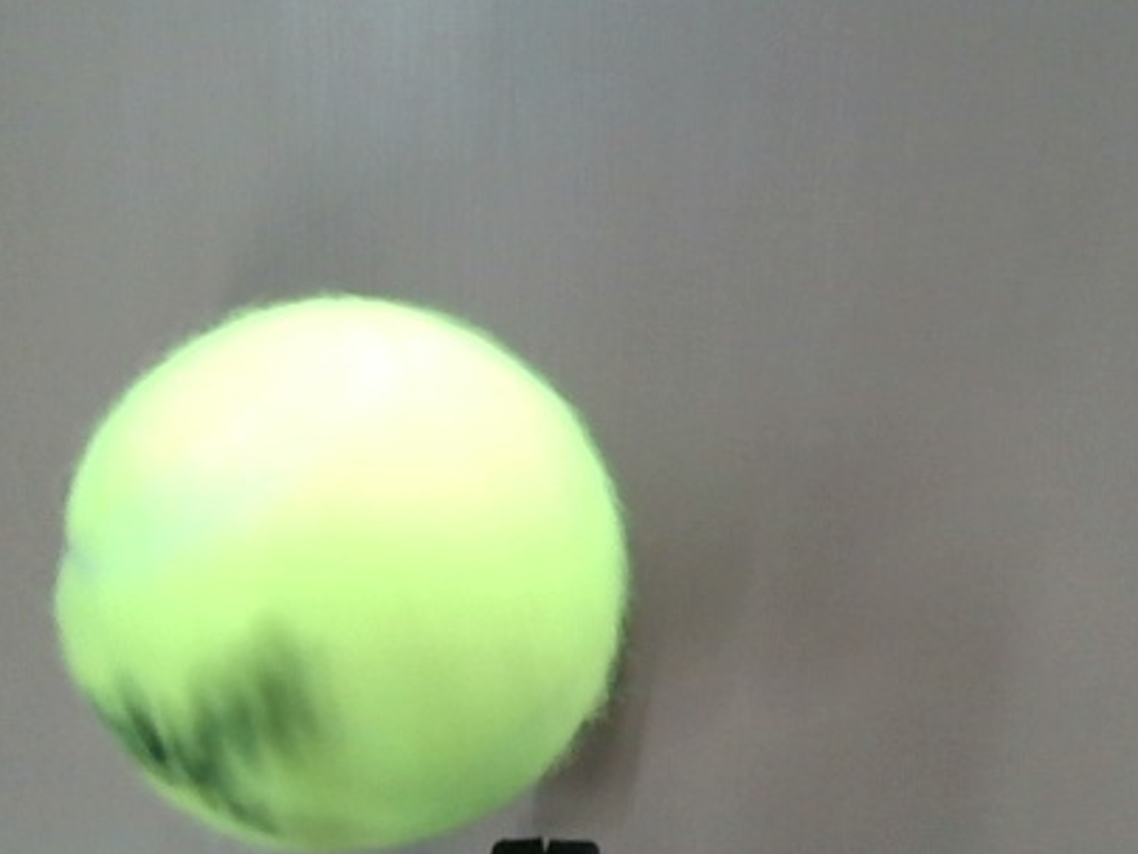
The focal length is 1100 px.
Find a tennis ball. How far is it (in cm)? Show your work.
Pixel: (345, 579)
Edge pixels: (65, 536), (620, 615)
Size in pixels = √((620 - 65)² + (615 - 536)²) = 561 px
Real size ≈ 6.3 cm
Depth = focal length × real size / size in pixels = 1100 × 6.3 / 561 = 12.4 cm
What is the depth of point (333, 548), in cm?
11.4
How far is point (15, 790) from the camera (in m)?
0.162
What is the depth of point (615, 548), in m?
0.134
